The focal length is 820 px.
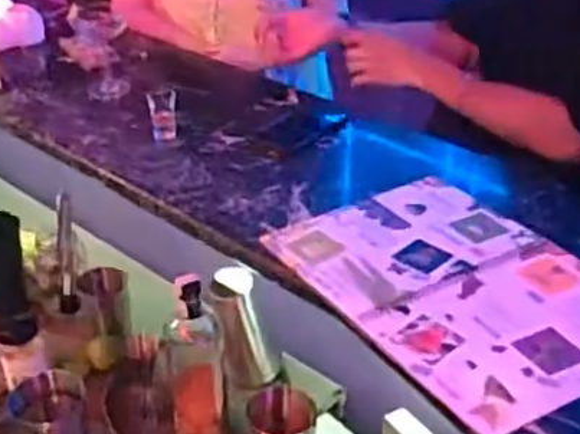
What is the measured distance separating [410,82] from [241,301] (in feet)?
1.92

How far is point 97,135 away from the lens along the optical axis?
4.400 feet

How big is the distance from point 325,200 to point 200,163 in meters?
0.22

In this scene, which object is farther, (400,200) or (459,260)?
(400,200)

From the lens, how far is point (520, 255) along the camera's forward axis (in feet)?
3.41

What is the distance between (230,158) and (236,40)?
2.179 feet

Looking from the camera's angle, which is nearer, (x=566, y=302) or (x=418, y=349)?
(x=418, y=349)

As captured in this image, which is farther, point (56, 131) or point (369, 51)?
point (369, 51)

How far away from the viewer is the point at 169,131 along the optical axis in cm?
133.9

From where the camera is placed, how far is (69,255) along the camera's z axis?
4.404ft

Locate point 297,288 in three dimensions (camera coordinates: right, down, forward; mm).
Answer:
(9, 88, 1009)

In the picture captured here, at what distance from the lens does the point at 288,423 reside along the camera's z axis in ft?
3.25

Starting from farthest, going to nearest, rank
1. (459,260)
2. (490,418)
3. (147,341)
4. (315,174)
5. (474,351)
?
1. (315,174)
2. (147,341)
3. (459,260)
4. (474,351)
5. (490,418)

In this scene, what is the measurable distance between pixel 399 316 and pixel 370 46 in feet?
2.43

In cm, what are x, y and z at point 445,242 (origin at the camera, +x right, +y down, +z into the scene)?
(19.6, 3.3, 106.3)

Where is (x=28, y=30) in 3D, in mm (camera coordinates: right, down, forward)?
(-555, -395, 1733)

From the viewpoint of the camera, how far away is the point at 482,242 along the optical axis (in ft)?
3.49

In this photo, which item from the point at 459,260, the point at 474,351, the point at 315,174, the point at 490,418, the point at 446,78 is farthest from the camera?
the point at 446,78

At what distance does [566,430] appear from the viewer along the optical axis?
0.80 metres

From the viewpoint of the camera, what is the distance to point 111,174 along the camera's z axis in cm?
124.9

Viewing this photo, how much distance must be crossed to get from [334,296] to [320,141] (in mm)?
423

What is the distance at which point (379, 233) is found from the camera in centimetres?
108.4

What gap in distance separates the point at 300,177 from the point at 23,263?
1.623 ft
